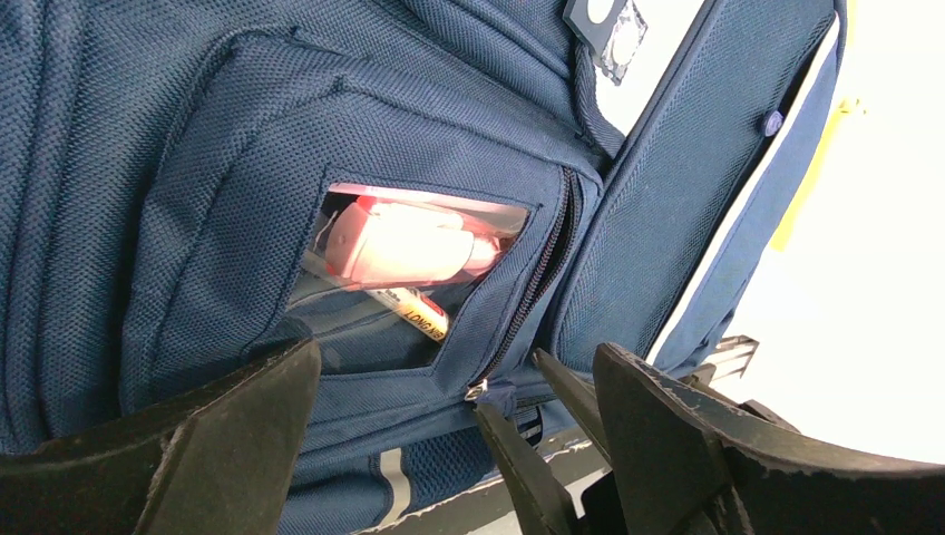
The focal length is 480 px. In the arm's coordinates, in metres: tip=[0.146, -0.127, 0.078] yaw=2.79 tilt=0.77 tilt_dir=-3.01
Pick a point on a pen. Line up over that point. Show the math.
Pen: at (413, 313)
Where the gripper would land: (406, 311)
Offset right in the picture ≈ 0.003 m
Offset up in the picture ≈ -0.002 m
Picture right, in the arm's axes = (cos(yaw), sin(yaw)) = (cos(2.79), sin(2.79)) = (-0.939, 0.344)
Picture up, in the arm's axes = (-sin(yaw), cos(yaw)) = (-0.344, -0.939)
Move = offset right * picture right + offset up * picture up = 0.003 * (-0.939, 0.344) + (-0.002) * (-0.344, -0.939) = (-0.002, 0.003) m
Target = tip + move = (0.146, -0.127) + (-0.002, 0.003) = (0.144, -0.124) m
Distance to move = sqrt((-0.002)^2 + 0.003^2) = 0.004 m
Already lined up (within 0.02 m)? 0.004 < 0.02, so yes
